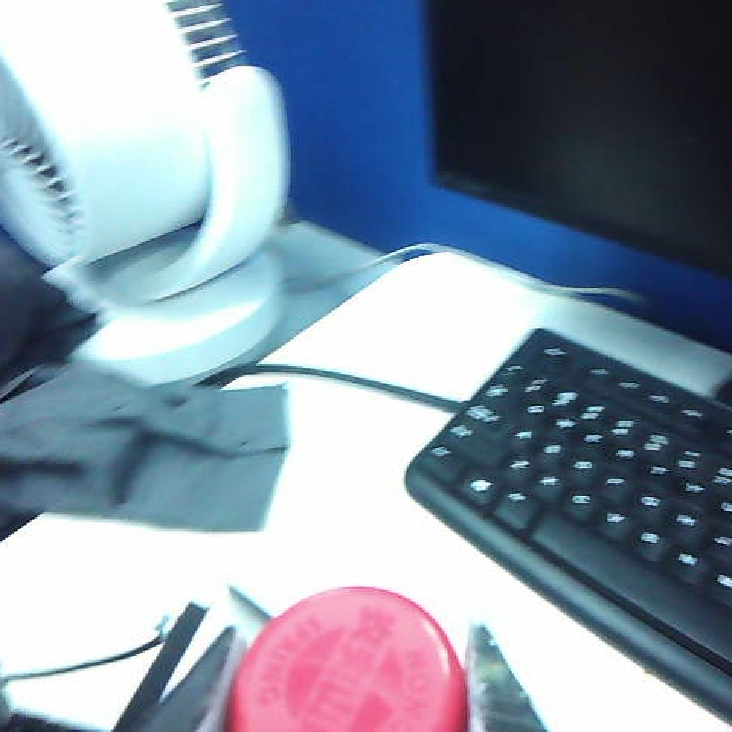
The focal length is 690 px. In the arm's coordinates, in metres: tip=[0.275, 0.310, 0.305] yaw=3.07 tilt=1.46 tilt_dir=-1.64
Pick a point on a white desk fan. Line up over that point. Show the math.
White desk fan: pixel (105, 168)
Spot straight below the gripper: (354, 633)
Gap right in the image ≈ -0.190 m
Gap up in the image ≈ 0.346 m
Image right, in the arm's axes = (cos(yaw), sin(yaw)) = (cos(3.07), sin(3.07)) = (-0.997, 0.072)
Image up, in the arm's axes = (-sin(yaw), cos(yaw)) = (-0.072, -0.997)
Move = gap right · image right + gap up · image up = -0.190 · (-0.997, 0.072) + 0.346 · (-0.072, -0.997) = (0.165, -0.359) m
Target = tip + move = (0.275, 0.310) + (0.165, -0.359) = (0.440, -0.049) m
Distance to move = √(0.165² + (-0.359)²) = 0.395 m
Lined up before moving (within 0.02 m)? 0.395 ≥ 0.02, so no
